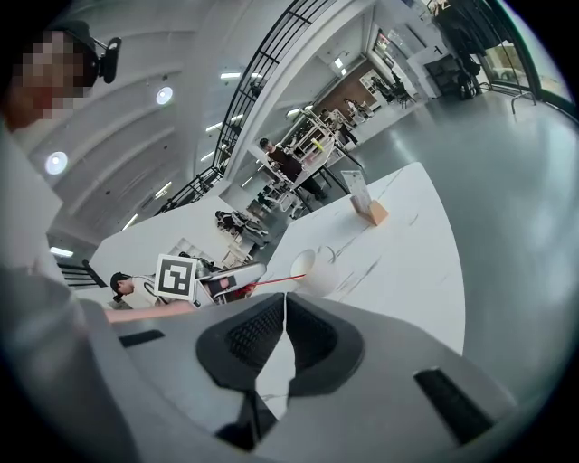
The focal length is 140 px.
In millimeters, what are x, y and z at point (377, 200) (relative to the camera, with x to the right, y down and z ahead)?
(266, -83, 365)

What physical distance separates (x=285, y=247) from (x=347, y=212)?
0.347m

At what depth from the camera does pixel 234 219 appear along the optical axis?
3.174m

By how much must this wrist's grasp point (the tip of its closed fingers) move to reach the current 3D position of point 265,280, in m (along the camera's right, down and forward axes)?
(-0.100, 0.190, 0.496)

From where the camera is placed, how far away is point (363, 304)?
221mm

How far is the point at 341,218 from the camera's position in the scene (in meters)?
0.463

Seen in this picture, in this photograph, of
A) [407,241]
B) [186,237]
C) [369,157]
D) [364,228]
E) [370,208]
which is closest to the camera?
[407,241]

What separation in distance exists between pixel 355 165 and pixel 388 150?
0.751 metres

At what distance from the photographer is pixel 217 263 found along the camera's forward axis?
3384 millimetres

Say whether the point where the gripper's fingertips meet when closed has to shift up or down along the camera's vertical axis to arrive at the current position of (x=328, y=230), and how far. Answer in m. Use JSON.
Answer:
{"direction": "up", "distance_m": 0.045}

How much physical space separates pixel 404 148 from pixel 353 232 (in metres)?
2.305

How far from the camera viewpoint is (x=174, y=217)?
3.133 metres

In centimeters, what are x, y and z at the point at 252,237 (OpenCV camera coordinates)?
(-92.6, 24.2, 345.1)

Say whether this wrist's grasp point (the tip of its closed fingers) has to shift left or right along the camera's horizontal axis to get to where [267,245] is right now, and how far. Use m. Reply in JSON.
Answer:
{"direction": "left", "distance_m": 0.559}

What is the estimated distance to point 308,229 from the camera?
61.0cm

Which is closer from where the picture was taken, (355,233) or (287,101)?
(355,233)

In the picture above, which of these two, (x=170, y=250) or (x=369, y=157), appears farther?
(x=170, y=250)

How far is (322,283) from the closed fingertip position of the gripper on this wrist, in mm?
208

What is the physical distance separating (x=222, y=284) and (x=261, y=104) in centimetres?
435.6

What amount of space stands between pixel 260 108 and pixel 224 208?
3.165 metres

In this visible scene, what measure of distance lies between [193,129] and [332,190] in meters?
6.896

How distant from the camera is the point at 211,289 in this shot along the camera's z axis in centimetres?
20.3

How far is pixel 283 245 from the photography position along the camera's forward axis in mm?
709

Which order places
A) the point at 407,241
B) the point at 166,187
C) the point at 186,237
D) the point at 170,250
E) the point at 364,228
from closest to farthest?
the point at 407,241 < the point at 364,228 < the point at 170,250 < the point at 186,237 < the point at 166,187

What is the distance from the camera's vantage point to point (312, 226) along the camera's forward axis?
0.593 metres

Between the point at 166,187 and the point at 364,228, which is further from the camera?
the point at 166,187

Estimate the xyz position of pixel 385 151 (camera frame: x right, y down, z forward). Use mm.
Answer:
(1712, -1354, 1938)
